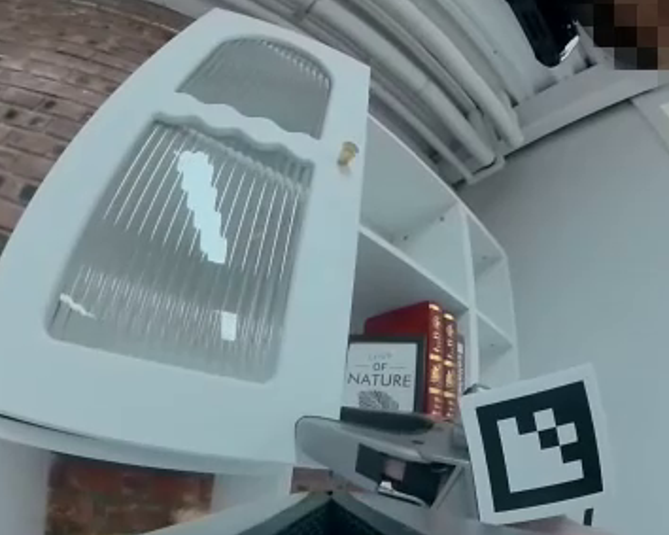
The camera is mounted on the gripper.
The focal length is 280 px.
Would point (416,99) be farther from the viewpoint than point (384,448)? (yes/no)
Yes
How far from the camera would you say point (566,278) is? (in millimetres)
987
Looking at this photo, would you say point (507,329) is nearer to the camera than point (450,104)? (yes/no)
Yes
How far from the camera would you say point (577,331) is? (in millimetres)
864
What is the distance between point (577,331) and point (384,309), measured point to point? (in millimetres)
845
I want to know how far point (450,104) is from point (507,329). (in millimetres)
903
